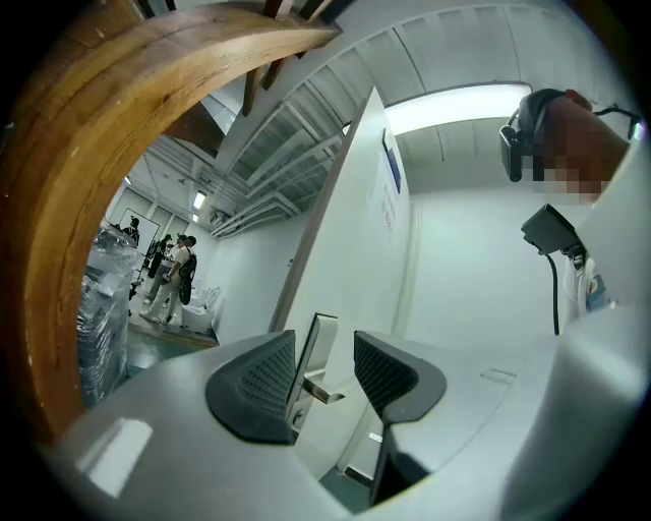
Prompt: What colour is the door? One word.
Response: White

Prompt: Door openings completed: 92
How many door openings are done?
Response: 92 door openings

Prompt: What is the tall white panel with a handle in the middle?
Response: An open door

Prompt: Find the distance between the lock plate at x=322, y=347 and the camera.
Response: 0.25 metres

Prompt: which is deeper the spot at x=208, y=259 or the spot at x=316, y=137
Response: The spot at x=208, y=259

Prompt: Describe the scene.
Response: A gripper with two dark ridged jaws is held near the handle of an open white door. A curved wooden piece arches across the left side, with something wrapped in clear plastic beyond it. A few people stand in the background of a white-walled room, and a person with a blurred face is at the upper right.

